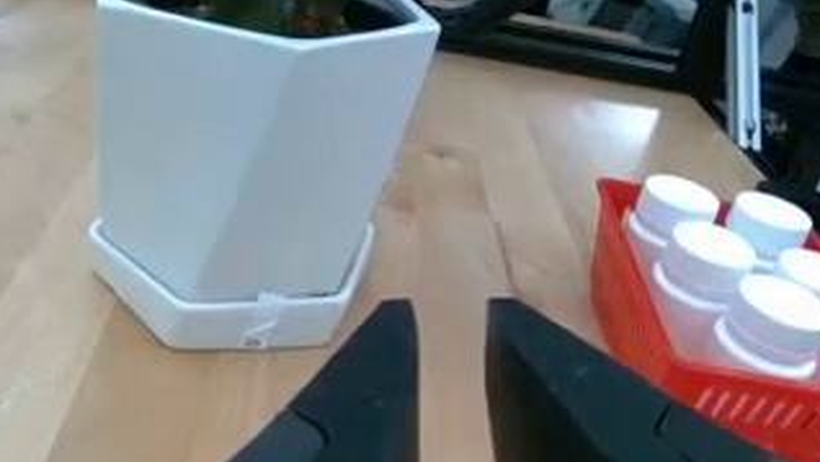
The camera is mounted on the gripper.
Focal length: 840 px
How far is the round cap at [707, 259] from me, looking through this camera? (Unit: centimetres) Digits only.
34.9
How about the round cap at [707, 259], does it exceed 2 centimetres across? Write 1 for yes and 0 for no.
1
